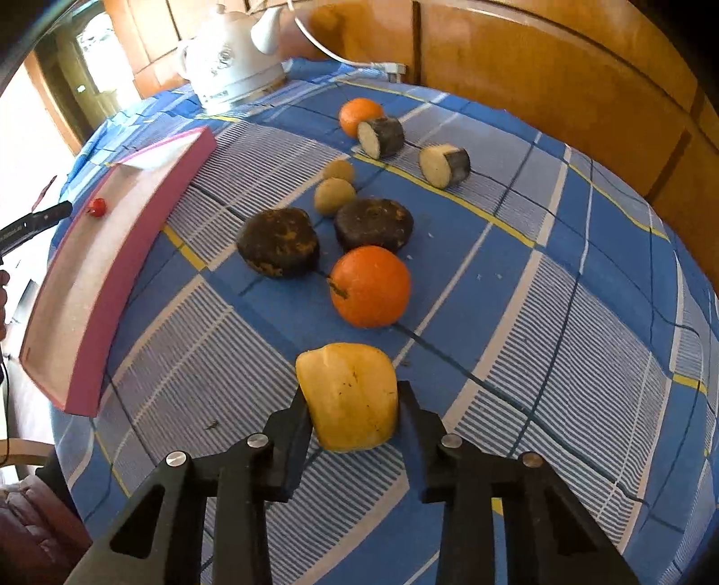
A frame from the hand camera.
please estimate depth for the surface at (206, 446)
Give it in centimetres. Digits only.
Answer:
12.0
please estimate depth for the surface at (176, 454)
Give it in centimetres. Digits only.
Answer:
6.5
please estimate depth for the surface at (507, 481)
Give it in centimetres. Digits only.
Answer:
6.1
please estimate depth for the surface at (255, 353)
Give it in centimetres. Digits only.
Answer:
14.3
please estimate depth for the surface at (363, 179)
Give it in centimetres. Digits only.
Answer:
19.6
please estimate depth for the surface at (179, 227)
Give it in centimetres. Digits only.
Answer:
19.0
How far back from the lens is the surface at (564, 190) (centimetres)? Digits only.
Answer:
18.4
The surface at (507, 481) is how far from the surface at (179, 227) (centimetres)? Digits only.
Answer:
26.1
